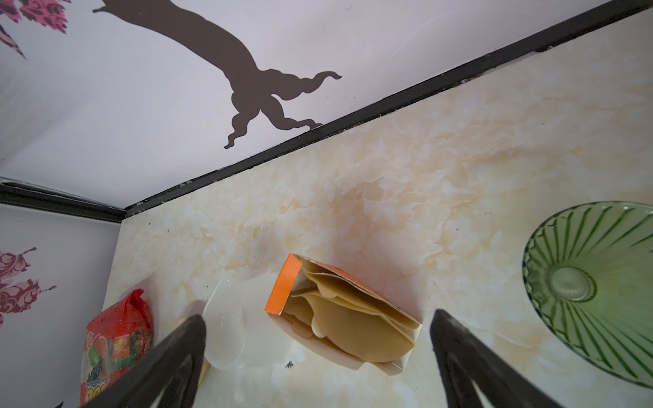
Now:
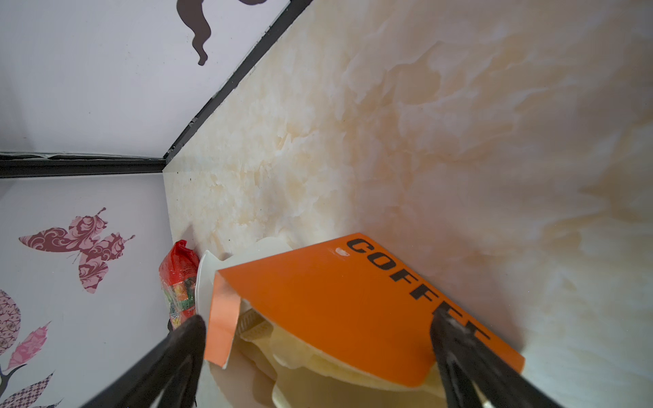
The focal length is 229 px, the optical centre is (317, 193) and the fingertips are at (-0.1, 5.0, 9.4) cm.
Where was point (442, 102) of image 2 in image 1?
[384, 201]
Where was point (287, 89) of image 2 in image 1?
[295, 179]
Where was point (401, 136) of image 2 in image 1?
[365, 215]
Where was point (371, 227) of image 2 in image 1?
[345, 264]
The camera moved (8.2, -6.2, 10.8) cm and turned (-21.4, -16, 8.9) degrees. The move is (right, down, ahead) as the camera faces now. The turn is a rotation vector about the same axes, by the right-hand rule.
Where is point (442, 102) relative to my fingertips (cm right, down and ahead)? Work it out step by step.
Match in image 1: (384, 201)
Lens distortion: small
With the camera's turn undone = (384, 201) rotated by (21.4, 16, -8.9) degrees = (464, 88)
Shift in x = 464 - 442 = 22 px
Pixels from centre = 464 - 317 = 147 px
Depth = (focal length * move right - pixels from centre * move ahead) / shift = (229 * 8.2 - 147 * 10.8) / 22 = (1877.8 - 1587.6) / 22 = 290.2 / 22 = 13.2 cm
Right of the camera ≈ 7.2 cm
Down from the camera ≈ -5.0 cm
From the fingertips = (right, down, depth) - fingertips = (7.2, -5.0, 13.2) - (-0.1, 5.0, 9.4) = (7.3, -10.0, 3.8) cm
Would the fingertips close on that exact spot? no
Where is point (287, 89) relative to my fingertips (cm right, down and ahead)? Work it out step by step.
Match in image 1: (295, 179)
Lens distortion: small
With the camera's turn undone = (295, 179) rotated by (21.4, 16, -8.9) degrees = (352, 85)
Shift in x = 352 - 287 = 65 px
Pixels from centre = 352 - 317 = 35 px
Depth = (focal length * move right - pixels from centre * move ahead) / shift = (229 * 8.2 - 35 * 10.8) / 65 = (1877.8 - 378) / 65 = 1499.8 / 65 = 23.1 cm
Right of the camera ≈ -3.0 cm
Down from the camera ≈ -9.8 cm
From the fingertips = (right, down, depth) - fingertips = (-3.0, -9.8, 23.1) - (-0.1, 5.0, 9.4) = (-2.9, -14.8, 13.7) cm
Would the fingertips close on that exact spot? no
